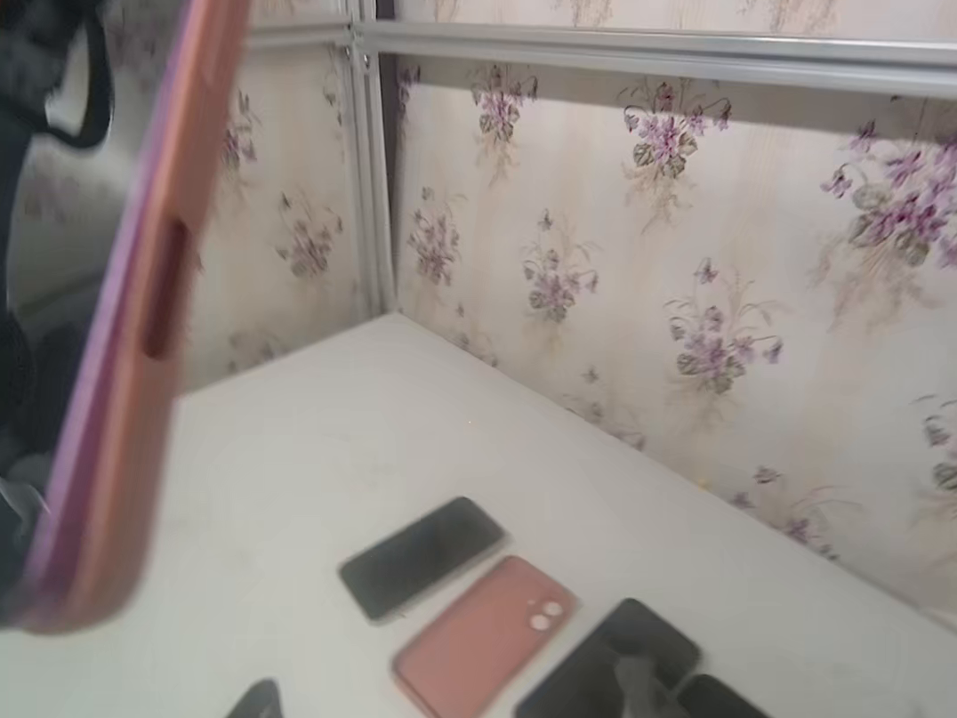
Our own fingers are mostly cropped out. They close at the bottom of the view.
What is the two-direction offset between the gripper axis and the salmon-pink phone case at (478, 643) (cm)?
2.9 right, 31.1 down
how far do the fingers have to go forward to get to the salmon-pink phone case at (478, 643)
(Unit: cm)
26.9
